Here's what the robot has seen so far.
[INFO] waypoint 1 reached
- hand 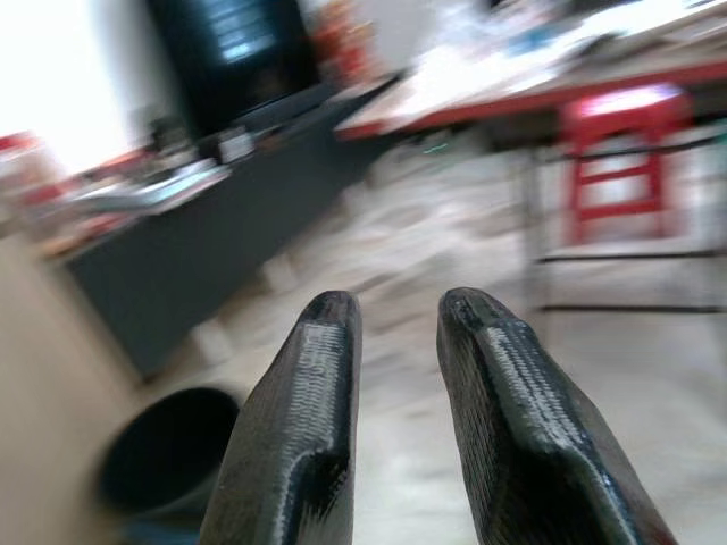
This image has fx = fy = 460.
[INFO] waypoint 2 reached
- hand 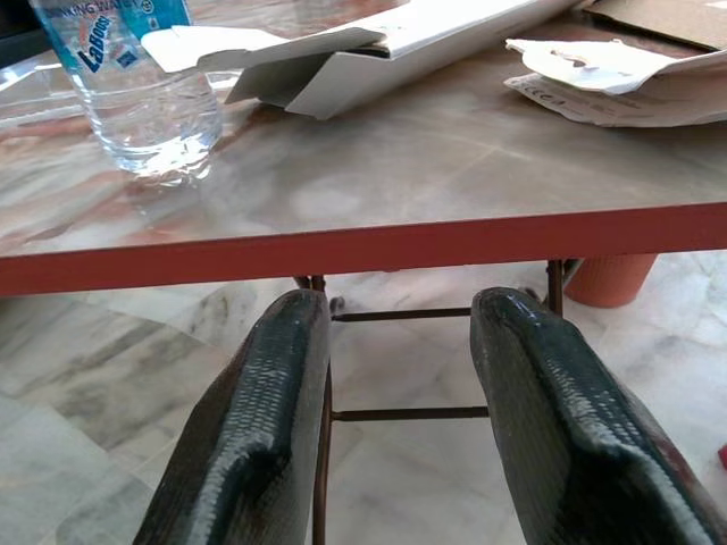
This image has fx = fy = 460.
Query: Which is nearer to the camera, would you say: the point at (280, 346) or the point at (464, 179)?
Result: The point at (280, 346).
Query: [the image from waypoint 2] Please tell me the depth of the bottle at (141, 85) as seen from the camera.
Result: About 18.0 cm.
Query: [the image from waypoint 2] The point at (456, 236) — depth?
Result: About 15.2 cm.
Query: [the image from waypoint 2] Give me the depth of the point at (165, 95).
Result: About 18.5 cm.
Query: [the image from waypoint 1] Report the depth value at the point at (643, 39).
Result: About 60.6 cm.
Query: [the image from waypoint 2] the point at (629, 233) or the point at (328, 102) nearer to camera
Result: The point at (629, 233).
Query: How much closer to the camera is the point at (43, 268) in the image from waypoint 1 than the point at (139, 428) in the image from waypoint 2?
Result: 13.9 cm.
